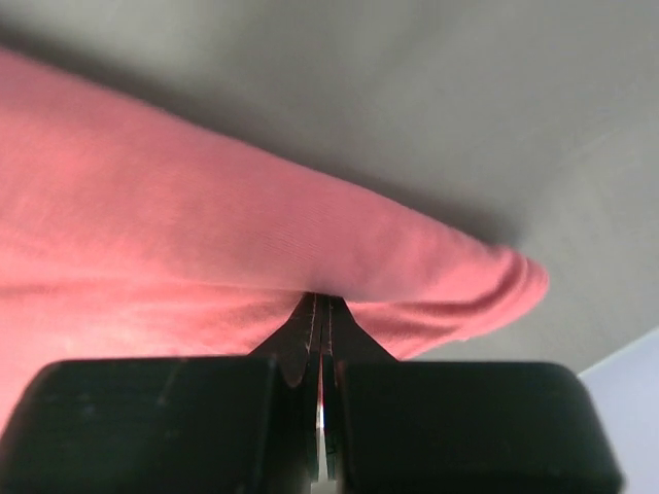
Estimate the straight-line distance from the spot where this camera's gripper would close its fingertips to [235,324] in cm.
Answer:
3.6

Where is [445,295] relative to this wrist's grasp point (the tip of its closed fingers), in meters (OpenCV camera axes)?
(0.047, 0.001, 0.005)

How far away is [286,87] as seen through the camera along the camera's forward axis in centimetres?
10.2

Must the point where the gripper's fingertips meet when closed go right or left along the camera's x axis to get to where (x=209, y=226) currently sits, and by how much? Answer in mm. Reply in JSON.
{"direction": "left", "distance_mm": 34}

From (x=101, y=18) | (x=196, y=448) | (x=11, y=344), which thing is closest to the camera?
(x=196, y=448)

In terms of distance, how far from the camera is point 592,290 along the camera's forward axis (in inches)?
7.85

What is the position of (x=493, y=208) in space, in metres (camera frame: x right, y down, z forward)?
(0.059, -0.014, 0.147)

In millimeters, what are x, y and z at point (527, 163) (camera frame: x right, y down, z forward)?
(67, -29, 137)

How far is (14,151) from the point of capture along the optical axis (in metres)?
0.099

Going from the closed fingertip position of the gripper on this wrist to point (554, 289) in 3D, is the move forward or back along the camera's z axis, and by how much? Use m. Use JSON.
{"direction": "forward", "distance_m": 0.041}

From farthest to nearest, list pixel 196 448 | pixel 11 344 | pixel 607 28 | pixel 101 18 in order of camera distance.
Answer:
pixel 11 344
pixel 607 28
pixel 101 18
pixel 196 448

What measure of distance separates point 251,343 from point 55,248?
0.250ft

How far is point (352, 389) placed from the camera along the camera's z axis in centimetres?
3.4

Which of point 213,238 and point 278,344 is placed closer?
point 278,344

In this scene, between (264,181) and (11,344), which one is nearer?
(264,181)

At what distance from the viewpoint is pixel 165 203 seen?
11.5 cm

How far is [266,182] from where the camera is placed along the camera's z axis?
0.398ft

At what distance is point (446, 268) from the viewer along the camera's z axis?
0.477 feet

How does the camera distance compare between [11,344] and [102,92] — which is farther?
[11,344]

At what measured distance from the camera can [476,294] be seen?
158mm

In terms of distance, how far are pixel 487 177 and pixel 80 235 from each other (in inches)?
5.04

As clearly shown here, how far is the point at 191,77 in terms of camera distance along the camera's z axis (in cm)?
9.5

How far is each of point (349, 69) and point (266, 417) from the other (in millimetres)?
91

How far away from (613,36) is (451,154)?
55 mm

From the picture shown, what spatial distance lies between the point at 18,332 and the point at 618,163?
0.224 meters

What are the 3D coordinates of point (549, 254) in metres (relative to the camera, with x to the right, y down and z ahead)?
(0.094, 0.003, 0.172)
